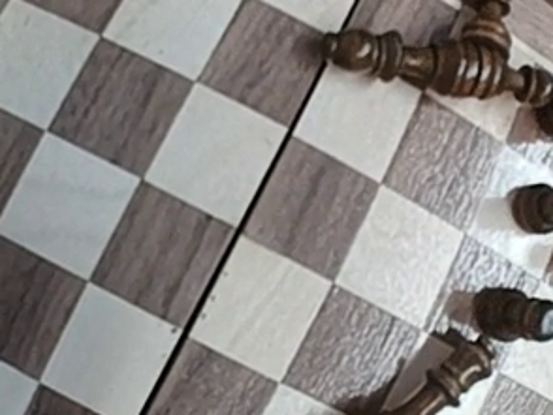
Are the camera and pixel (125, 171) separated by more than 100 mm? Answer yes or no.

Yes

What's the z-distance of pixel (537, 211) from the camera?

~17.3 cm

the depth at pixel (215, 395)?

~16.3 cm

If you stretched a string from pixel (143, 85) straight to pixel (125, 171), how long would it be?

~2.4 cm

